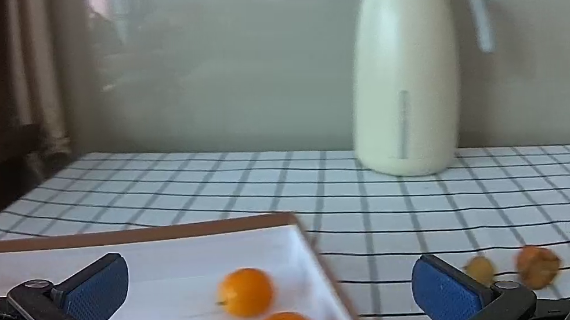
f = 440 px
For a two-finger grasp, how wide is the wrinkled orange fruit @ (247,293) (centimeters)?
3.6 cm
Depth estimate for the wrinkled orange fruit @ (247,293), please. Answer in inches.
10.7 in
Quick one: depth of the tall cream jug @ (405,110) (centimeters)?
48.0 cm
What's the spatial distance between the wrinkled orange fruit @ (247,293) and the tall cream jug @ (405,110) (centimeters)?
30.2 cm
